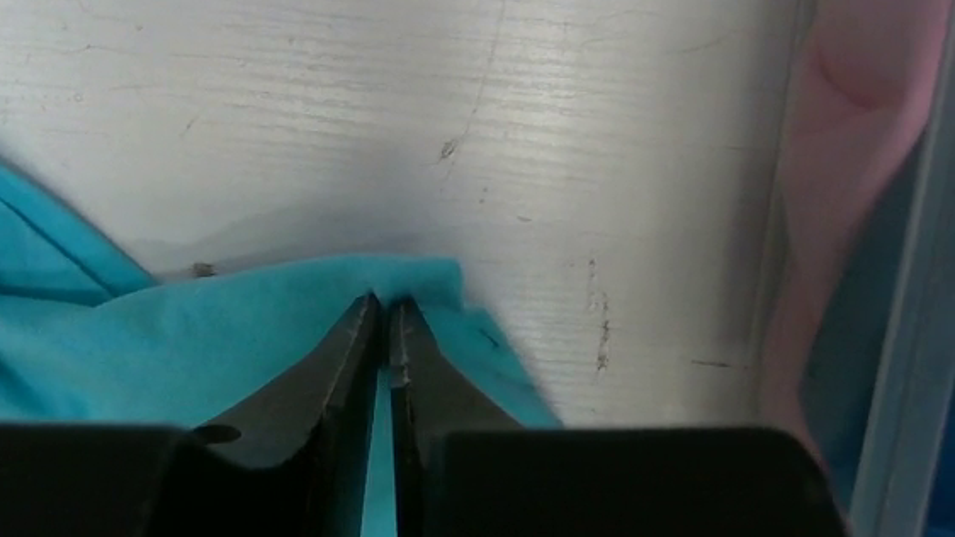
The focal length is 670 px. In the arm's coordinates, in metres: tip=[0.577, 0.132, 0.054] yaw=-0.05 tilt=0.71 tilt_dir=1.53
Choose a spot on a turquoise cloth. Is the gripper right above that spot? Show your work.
Turquoise cloth: pixel (9, 313)
Where the gripper would land: (387, 289)
Offset right in the image ≈ -0.095 m
Offset up in the image ≈ -0.005 m
Image right, in the arm's axes = (cos(yaw), sin(yaw)) = (cos(-0.05), sin(-0.05)) = (0.999, -0.050)
Image up, in the arm's axes = (-sin(yaw), cos(yaw)) = (0.050, 0.999)
Move = offset right × image right + offset up × image up = -0.095 × (0.999, -0.050) + (-0.005) × (0.050, 0.999) = (-0.095, 0.000) m
New position = tip + move = (0.577, 0.132) + (-0.095, 0.000) = (0.482, 0.132) m
Distance to move = √((-0.095)² + 0.000²) = 0.095 m
Lined up (within 0.02 m)? 0.095 ≥ 0.02, so no
